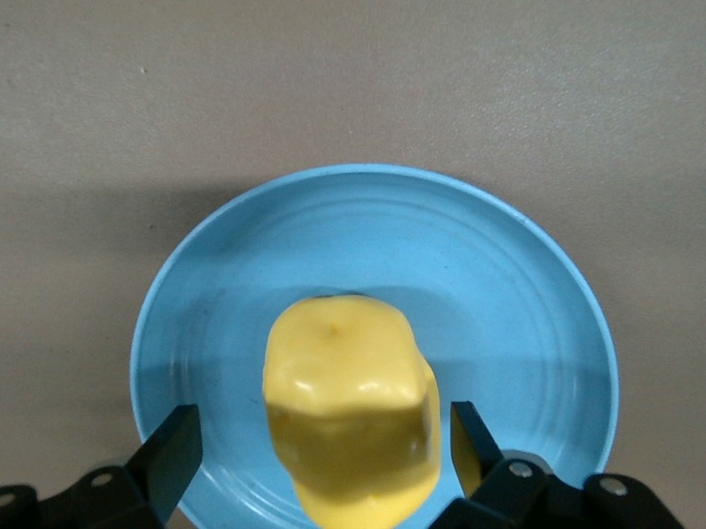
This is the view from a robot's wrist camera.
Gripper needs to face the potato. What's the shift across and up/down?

0.3 inches to the right, 0.6 inches up

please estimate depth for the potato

5.5 inches

